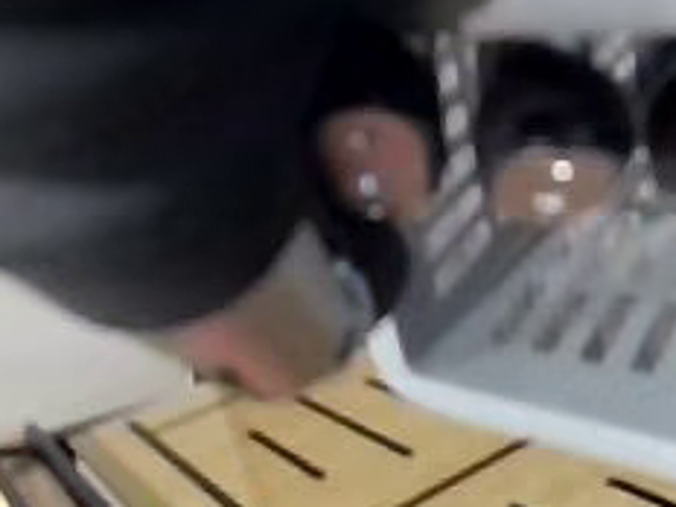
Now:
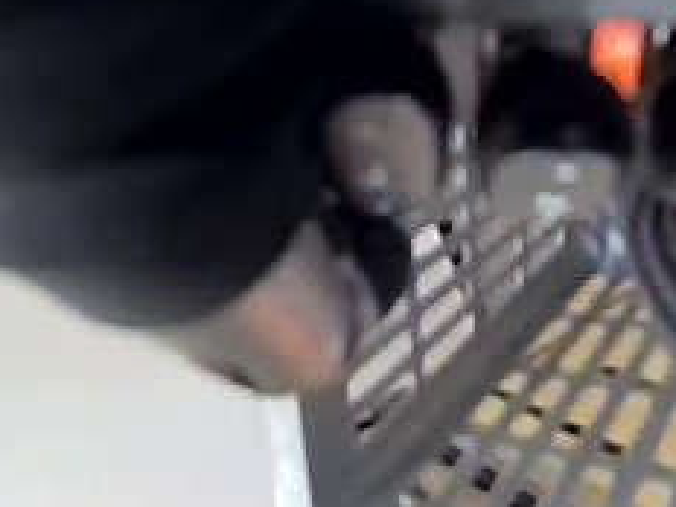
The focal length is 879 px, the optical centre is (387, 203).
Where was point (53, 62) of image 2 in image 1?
on the gripper
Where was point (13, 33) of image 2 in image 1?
on the gripper
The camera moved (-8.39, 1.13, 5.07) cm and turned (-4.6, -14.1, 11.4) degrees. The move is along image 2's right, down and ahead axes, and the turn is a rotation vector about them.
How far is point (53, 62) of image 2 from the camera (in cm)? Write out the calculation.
Match in image 1: it moves with the camera, so can't triangulate
Depth ≈ 5.9 cm
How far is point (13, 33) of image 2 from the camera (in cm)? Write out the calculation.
Match in image 1: it moves with the camera, so can't triangulate
Depth ≈ 5.8 cm
